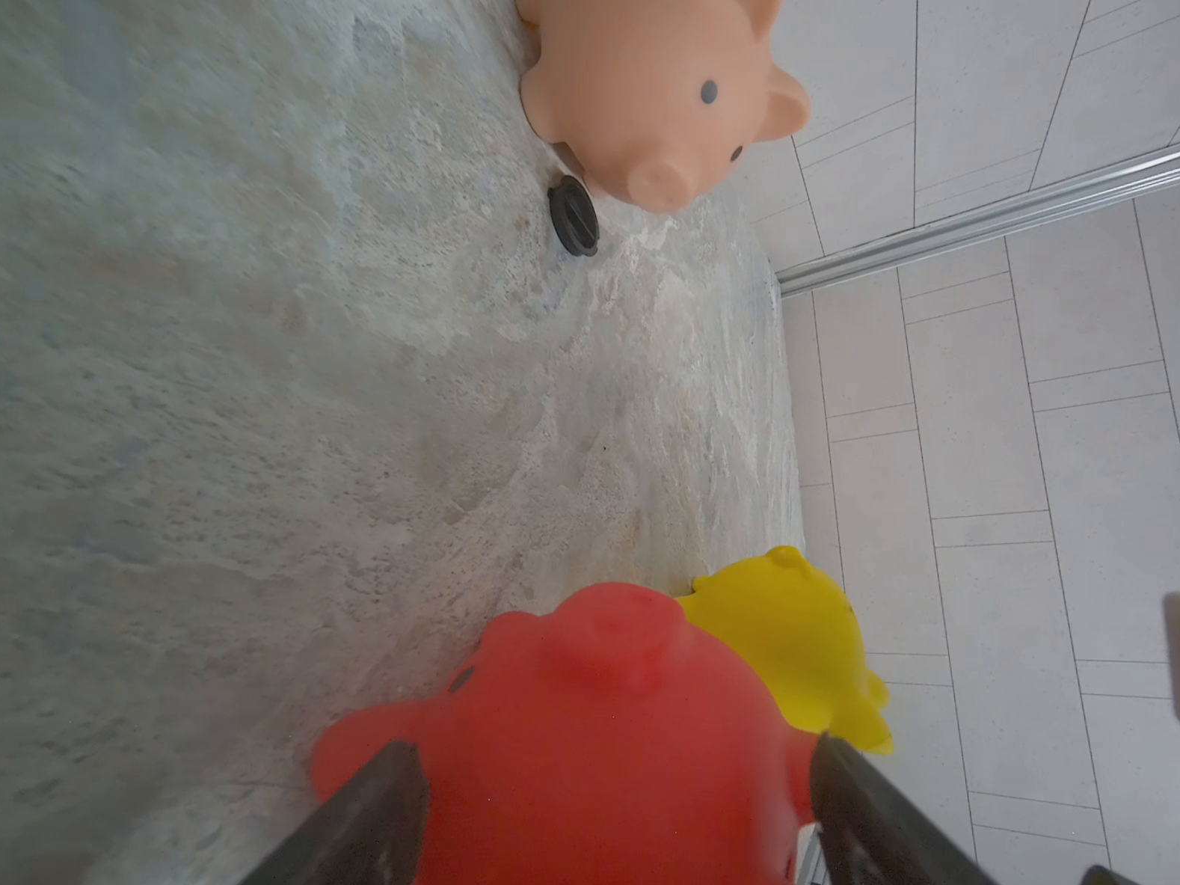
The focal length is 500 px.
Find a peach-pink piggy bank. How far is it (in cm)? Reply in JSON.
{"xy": [654, 85], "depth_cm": 19.4}
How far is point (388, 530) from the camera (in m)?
0.14
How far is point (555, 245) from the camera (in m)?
0.23
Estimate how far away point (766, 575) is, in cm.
29.4
